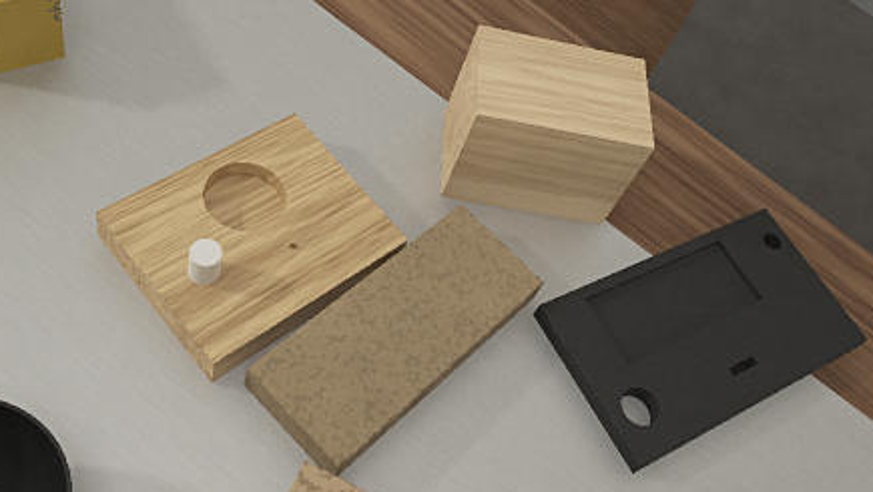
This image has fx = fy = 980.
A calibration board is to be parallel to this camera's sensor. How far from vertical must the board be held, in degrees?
56 degrees.
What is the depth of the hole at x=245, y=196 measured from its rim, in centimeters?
1.1 cm.
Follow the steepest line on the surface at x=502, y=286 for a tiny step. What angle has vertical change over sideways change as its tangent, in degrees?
0 degrees.
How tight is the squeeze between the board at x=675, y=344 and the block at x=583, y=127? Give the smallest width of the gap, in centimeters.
3.0 cm.
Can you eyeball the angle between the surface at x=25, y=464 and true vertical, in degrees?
42 degrees.
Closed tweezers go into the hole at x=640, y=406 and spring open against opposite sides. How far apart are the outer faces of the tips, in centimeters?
1.9 cm.
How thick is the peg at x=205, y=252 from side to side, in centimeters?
1.3 cm.
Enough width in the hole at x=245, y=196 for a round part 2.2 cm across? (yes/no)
Yes.
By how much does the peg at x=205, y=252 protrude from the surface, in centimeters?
1.6 cm.
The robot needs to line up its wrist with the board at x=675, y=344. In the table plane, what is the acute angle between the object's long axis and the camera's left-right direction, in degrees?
30 degrees.
